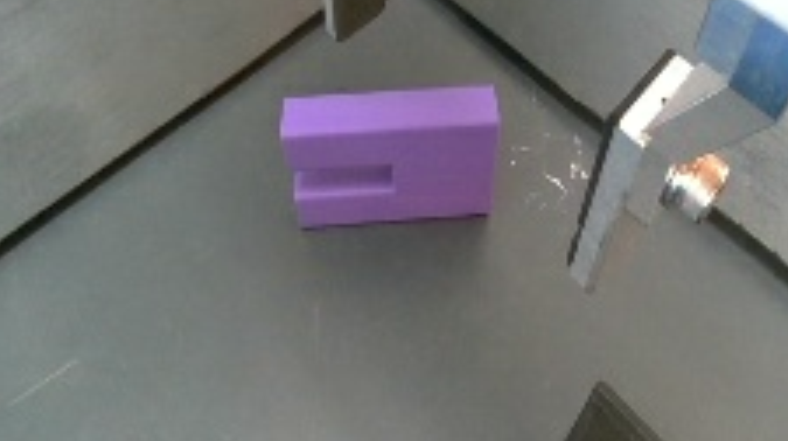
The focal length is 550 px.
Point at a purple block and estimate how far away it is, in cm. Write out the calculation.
Position in the image: (394, 155)
Endpoints: (290, 163), (496, 149)
Size in the image = sqrt((496 - 290)^2 + (163 - 149)^2) = 206 px
Actual size ≈ 9.7 cm
Distance = focal length * actual size / size in the image = 550 * 9.7 / 206 = 25.9 cm
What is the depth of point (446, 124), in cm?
25.1
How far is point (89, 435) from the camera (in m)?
0.24
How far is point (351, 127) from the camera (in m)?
0.25
